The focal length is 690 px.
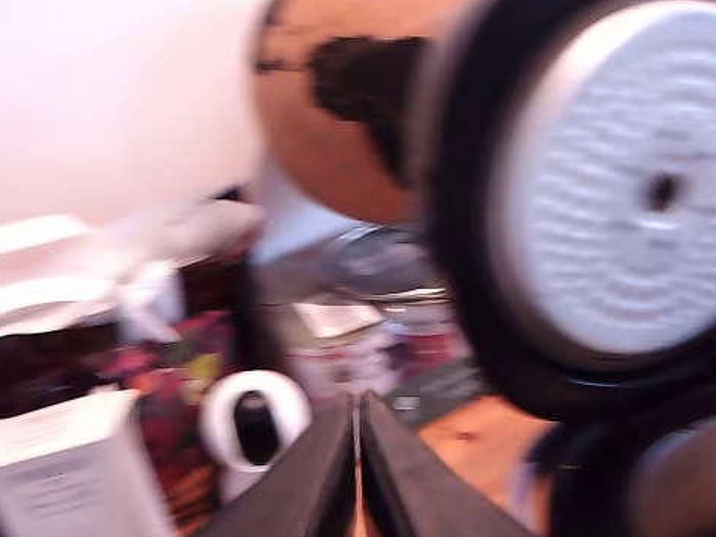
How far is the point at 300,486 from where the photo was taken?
0.094 metres

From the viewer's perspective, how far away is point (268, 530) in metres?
0.083

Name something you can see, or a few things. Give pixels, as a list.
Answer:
- open lid (627,178)
- cork-brown globe (345,72)

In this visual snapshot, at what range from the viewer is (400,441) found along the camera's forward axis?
108mm

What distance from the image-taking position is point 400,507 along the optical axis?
8.9 centimetres

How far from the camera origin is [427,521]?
0.279 ft
